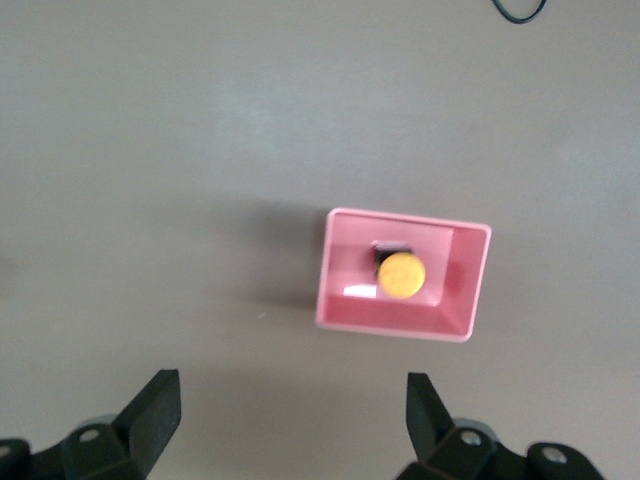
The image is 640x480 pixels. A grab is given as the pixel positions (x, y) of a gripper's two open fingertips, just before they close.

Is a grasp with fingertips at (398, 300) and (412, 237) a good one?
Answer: Yes

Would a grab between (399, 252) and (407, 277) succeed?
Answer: No

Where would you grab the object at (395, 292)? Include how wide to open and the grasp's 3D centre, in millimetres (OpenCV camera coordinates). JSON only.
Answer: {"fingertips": [[369, 286], [420, 247]], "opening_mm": 60, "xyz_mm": [68, 24, 363]}

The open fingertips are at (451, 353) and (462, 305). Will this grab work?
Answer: No

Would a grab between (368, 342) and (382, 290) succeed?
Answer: Yes

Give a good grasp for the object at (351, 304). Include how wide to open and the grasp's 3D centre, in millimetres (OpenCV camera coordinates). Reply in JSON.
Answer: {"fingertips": [[382, 341], [392, 293]], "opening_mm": 52, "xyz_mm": [65, 77, 390]}

